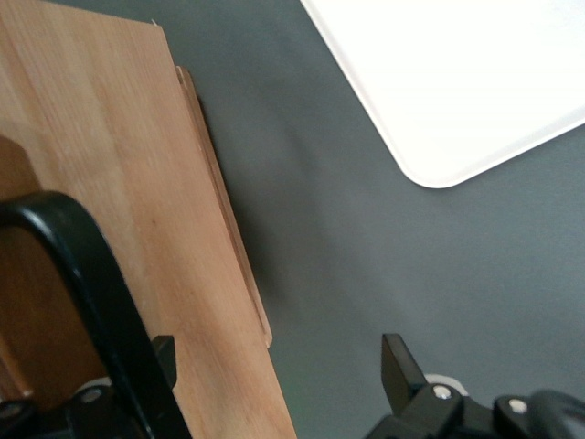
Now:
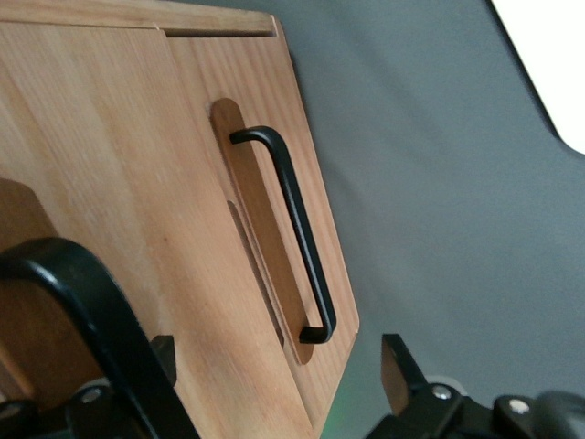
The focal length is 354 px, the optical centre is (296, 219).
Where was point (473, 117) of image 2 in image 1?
[340, 153]
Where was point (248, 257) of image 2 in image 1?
moved
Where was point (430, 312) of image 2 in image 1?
[327, 326]
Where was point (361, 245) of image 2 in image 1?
[266, 264]
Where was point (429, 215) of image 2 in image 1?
[316, 237]
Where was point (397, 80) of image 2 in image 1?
[279, 122]
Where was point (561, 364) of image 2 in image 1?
[437, 373]
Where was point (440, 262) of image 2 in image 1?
[330, 280]
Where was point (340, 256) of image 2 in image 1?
[248, 274]
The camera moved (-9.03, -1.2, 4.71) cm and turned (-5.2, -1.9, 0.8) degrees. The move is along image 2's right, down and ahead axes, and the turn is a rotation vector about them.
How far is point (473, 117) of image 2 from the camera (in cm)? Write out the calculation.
In image 1: (340, 153)
Lens distortion: small
With the camera's turn undone = (340, 153) rotated by (5.2, 1.9, -0.8) degrees = (352, 118)
Parallax in x = 352 - 473 = -121 px
Pixels from centre = 352 - 296 = 56 px
Depth = (focal length * move right - pixels from centre * move ahead) / parallax = (354 * (-9.03) - 56 * 4.71) / (-121) = (-3196.62 - 263.76) / (-121) = -3460.38 / (-121) = 28.6 cm
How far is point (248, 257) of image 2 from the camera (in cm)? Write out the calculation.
In image 1: it moved, so can't triangulate
Depth ~ 21.8 cm
